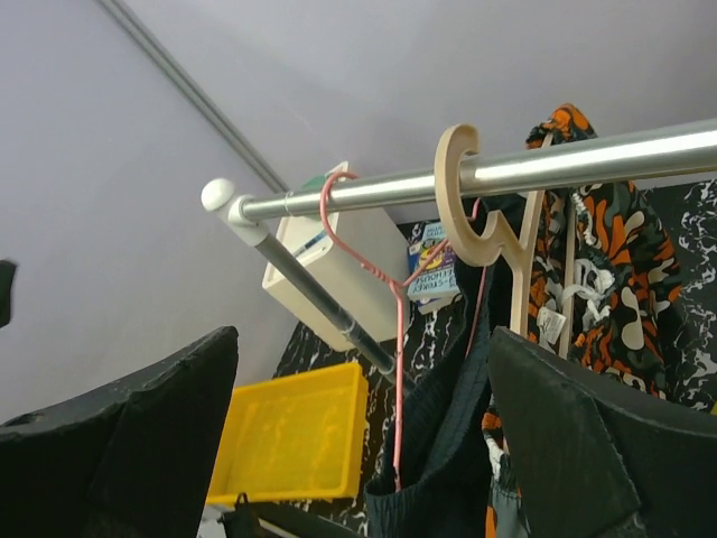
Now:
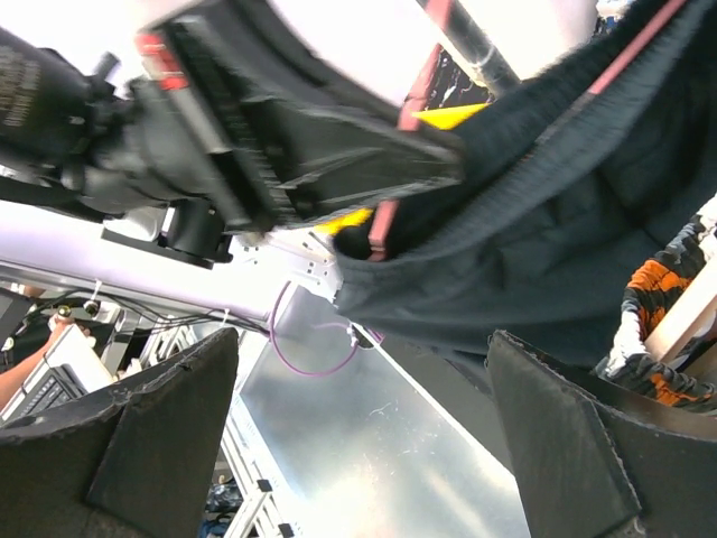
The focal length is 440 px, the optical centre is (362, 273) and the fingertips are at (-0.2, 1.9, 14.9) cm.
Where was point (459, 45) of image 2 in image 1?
[333, 319]
